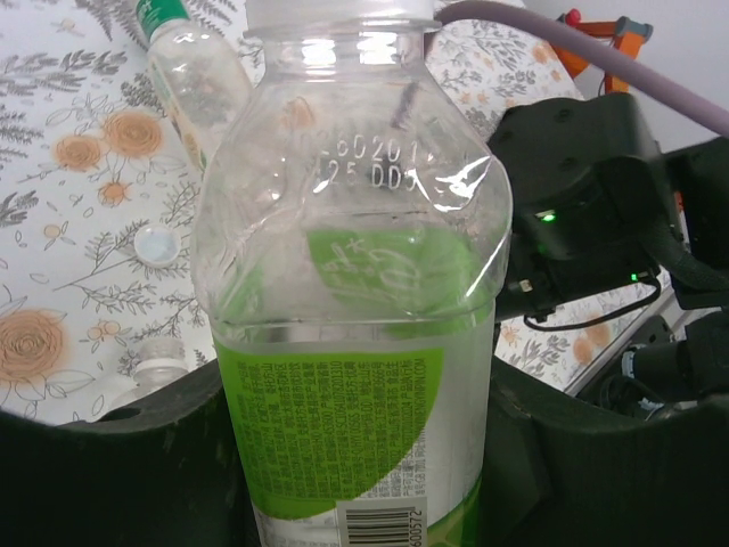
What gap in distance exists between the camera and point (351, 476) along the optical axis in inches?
3.10

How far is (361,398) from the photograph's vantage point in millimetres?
74

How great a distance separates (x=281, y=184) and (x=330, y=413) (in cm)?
3.9

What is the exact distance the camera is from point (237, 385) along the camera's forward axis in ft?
0.26

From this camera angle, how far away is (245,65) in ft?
1.35

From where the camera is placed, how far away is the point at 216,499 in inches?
3.19

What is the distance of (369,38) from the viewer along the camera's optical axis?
0.08m

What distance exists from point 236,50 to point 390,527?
43.5 cm

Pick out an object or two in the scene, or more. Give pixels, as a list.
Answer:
- clear green-label plastic bottle (354, 286)

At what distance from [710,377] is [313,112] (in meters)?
0.48

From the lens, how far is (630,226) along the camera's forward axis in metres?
0.21

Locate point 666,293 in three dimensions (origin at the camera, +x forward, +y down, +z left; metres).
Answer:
(0.593, 0.025, -0.412)

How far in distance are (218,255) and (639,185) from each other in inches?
7.24

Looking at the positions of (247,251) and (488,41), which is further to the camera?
(488,41)

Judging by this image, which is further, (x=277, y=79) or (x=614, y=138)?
(x=614, y=138)

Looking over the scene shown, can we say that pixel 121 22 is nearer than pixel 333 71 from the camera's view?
No

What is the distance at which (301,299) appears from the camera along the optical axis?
0.231ft

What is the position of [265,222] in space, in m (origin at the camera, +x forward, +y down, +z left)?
(0.073, -0.008, 0.015)
